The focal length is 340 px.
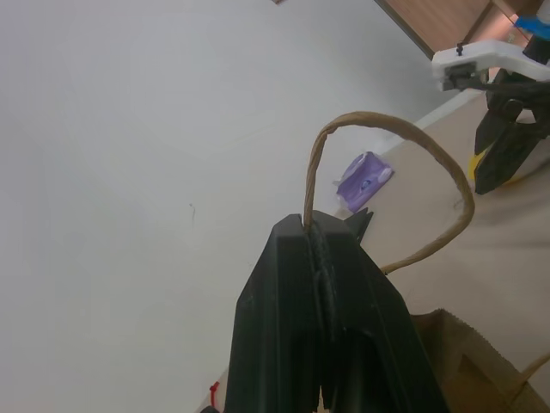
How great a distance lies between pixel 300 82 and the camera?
0.863 metres

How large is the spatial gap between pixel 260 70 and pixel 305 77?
120 millimetres

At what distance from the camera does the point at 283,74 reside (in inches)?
33.52

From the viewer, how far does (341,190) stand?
712 millimetres

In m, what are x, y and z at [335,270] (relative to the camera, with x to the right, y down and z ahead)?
(0.012, 0.012, 0.065)

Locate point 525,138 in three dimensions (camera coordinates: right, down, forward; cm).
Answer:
(21.3, -5.9, 28.3)

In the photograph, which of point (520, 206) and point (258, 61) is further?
point (258, 61)

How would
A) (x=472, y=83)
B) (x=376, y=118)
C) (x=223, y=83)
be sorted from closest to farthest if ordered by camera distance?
(x=376, y=118) < (x=472, y=83) < (x=223, y=83)

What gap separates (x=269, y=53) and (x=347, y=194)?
1.397 ft

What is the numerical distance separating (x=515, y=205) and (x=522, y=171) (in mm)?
43

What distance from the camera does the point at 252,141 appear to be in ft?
2.568

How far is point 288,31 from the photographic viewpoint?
894 millimetres

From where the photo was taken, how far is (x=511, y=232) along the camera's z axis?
28.5cm

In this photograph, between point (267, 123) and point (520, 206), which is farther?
point (267, 123)

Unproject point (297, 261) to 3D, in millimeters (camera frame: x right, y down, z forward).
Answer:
(5, 11, 69)

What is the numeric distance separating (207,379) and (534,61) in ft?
2.048

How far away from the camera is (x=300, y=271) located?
0.220 feet

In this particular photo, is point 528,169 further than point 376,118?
Yes

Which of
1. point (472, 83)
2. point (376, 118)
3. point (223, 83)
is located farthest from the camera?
point (223, 83)

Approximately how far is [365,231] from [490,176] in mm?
268

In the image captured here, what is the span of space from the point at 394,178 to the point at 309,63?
42.8 cm

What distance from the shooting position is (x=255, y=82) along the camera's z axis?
822mm

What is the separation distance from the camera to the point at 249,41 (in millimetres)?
844
